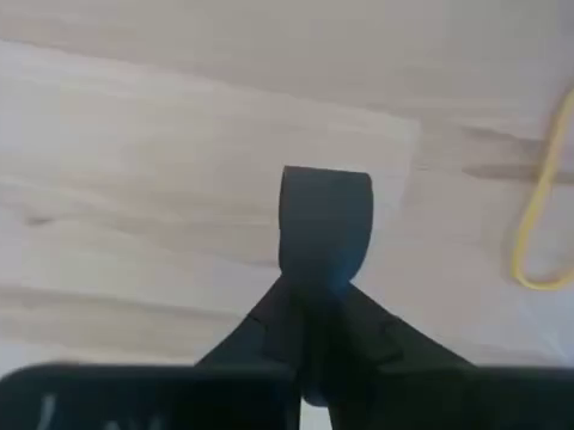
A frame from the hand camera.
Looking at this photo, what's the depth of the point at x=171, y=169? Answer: 0.143 m.
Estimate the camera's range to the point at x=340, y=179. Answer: 0.086 m.
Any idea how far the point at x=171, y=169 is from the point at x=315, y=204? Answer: 0.077 m.
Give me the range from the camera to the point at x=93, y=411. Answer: 0.036 m.
